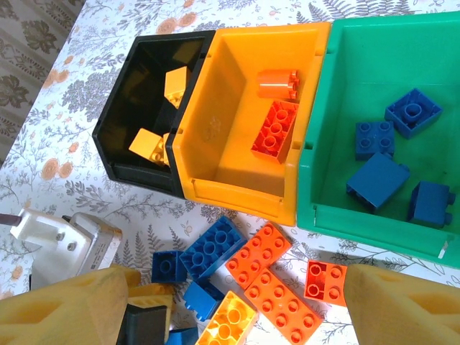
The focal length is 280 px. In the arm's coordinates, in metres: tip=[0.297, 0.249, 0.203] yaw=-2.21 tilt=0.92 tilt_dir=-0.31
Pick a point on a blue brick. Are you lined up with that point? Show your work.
Blue brick: pixel (414, 111)
Where the gripper would land, going straight down: (313, 288)
Offset right in the picture: about 0.109 m
Offset up in the picture: about 0.145 m
Picture right, in the arm's axes = (cos(yaw), sin(yaw)) = (cos(-2.21), sin(-2.21)) = (-0.597, -0.803)
Picture up, in the arm's axes = (-sin(yaw), cos(yaw)) = (0.803, -0.597)
Move = offset right * picture right + offset up * picture up = 0.109 * (-0.597, -0.803) + 0.145 * (0.803, -0.597) = (0.051, -0.174) m
Target = tip + move = (0.297, 0.249) + (0.051, -0.174) = (0.348, 0.075) m
Length of the move = sqrt(0.051^2 + (-0.174)^2) = 0.181 m
Lined up (within 0.02 m)? 0.181 >= 0.02, so no
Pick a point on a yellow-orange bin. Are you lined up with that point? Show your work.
Yellow-orange bin: pixel (221, 174)
Where the gripper would land, going straight down: (313, 288)
Offset right in the picture: about -0.090 m
Offset up in the picture: about 0.125 m
Picture right, in the arm's axes = (cos(yaw), sin(yaw)) = (cos(-2.21), sin(-2.21)) = (-0.597, -0.803)
Picture up, in the arm's axes = (-sin(yaw), cos(yaw)) = (0.803, -0.597)
Move = offset right * picture right + offset up * picture up = -0.090 * (-0.597, -0.803) + 0.125 * (0.803, -0.597) = (0.154, -0.002) m
Target = tip + move = (0.297, 0.249) + (0.154, -0.002) = (0.451, 0.247) m
Length of the move = sqrt(0.154^2 + (-0.002)^2) = 0.154 m
Lined up (within 0.02 m)? 0.154 >= 0.02, so no
